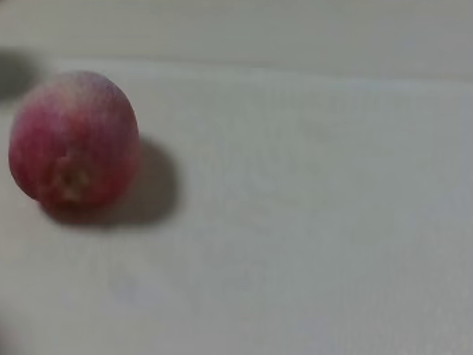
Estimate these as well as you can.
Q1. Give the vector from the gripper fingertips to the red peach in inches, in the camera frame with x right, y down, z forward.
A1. (-3.4, -0.9, 11.8)

